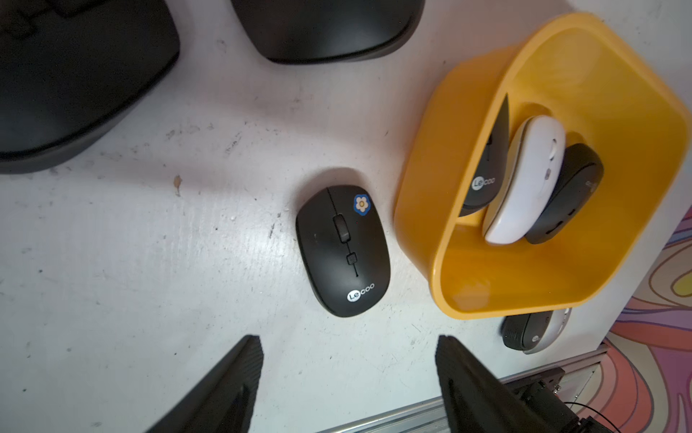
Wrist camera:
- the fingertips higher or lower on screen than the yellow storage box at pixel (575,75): lower
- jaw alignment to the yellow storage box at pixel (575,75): right: 0.15 m, up: 0.09 m
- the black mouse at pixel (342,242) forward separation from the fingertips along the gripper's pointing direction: 0.07 m
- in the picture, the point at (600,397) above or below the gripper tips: below
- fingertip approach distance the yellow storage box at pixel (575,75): 0.12 m
